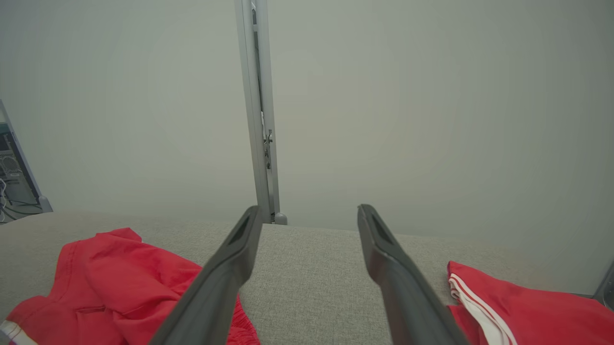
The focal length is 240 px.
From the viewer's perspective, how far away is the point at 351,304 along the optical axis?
26.3 cm

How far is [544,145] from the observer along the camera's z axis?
20.41 inches

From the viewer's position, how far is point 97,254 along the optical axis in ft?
0.837

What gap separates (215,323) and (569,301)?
37.1cm

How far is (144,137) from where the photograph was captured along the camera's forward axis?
728 millimetres

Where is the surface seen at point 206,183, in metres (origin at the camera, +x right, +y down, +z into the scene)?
(-0.318, -0.028, 0.750)

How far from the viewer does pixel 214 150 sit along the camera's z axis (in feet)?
2.299

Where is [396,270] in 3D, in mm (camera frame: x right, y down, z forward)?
(27, 24, 72)

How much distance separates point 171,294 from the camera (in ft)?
0.696

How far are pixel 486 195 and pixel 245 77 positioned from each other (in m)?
0.686

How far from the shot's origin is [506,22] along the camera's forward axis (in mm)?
457

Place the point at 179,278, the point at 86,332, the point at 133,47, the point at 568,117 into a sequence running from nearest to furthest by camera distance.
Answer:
1. the point at 86,332
2. the point at 179,278
3. the point at 568,117
4. the point at 133,47

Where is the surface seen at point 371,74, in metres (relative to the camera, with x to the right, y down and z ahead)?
(0.152, -0.277, 0.553)

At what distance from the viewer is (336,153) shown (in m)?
0.644

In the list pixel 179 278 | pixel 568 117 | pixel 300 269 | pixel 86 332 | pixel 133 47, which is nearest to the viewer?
pixel 86 332

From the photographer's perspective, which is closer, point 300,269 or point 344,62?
point 300,269

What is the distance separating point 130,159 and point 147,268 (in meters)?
0.675

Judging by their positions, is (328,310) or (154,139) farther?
(154,139)

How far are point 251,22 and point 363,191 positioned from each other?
513mm

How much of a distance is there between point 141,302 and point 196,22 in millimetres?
650

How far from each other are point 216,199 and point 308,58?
0.494 meters

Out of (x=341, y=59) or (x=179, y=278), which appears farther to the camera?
(x=341, y=59)

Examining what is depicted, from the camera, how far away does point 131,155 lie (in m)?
0.766
